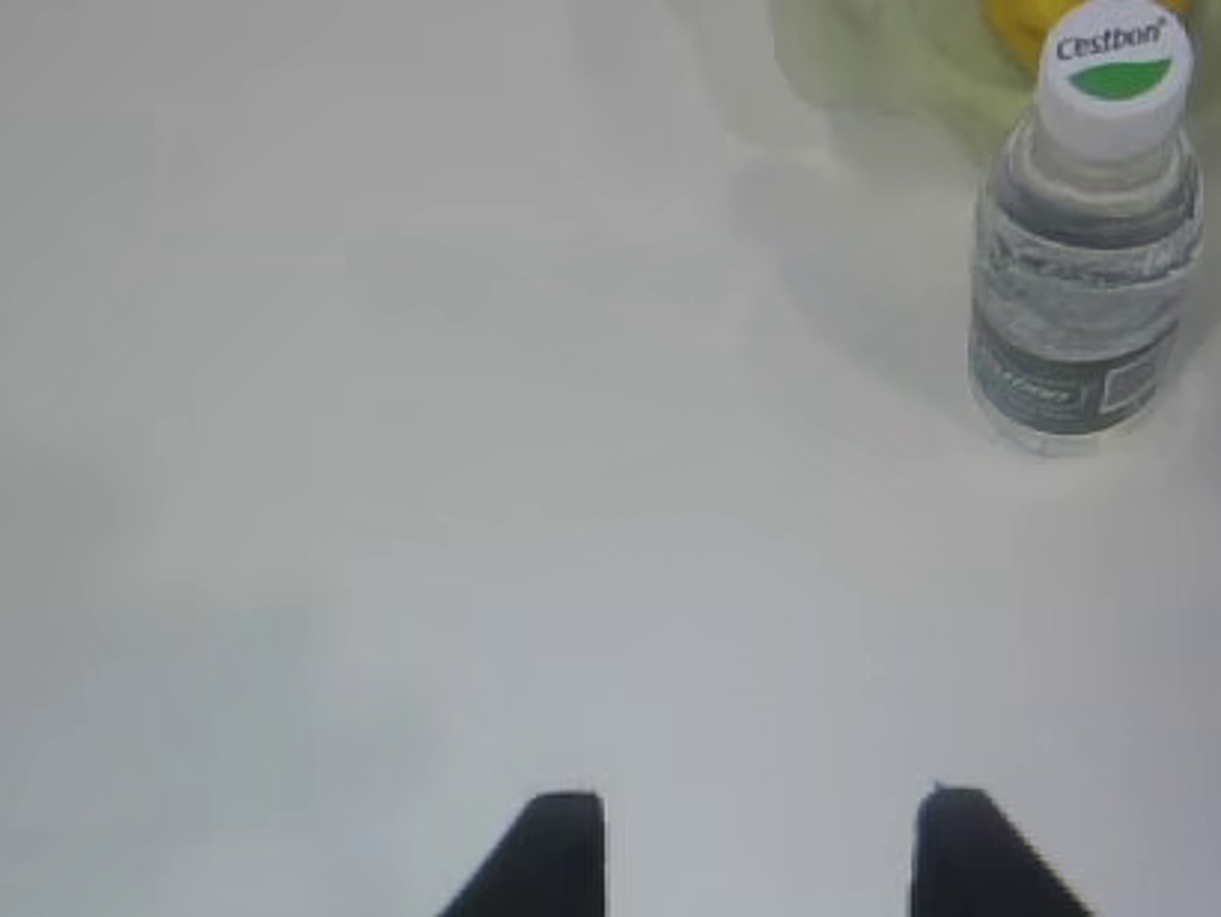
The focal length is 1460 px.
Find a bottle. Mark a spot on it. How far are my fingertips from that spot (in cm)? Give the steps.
Where the fingertips would meet: pixel (753, 899), depth ~ 12.0 cm
Bottle: pixel (1094, 195), depth ~ 33.9 cm
Forward = object depth - fingertip depth = 33.9 - 12.0 = 21.9 cm
Right of the fingertips ~ 8.3 cm
Down from the fingertips ~ -10.5 cm
Straight-line distance = sqrt(forward**2 + right**2 + down**2) = sqrt(21.9**2 + 8.3**2 + (-10.5)**2) = 25.7 cm
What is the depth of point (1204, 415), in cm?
46.7
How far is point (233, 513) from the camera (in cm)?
51.2
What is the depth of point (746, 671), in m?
0.463
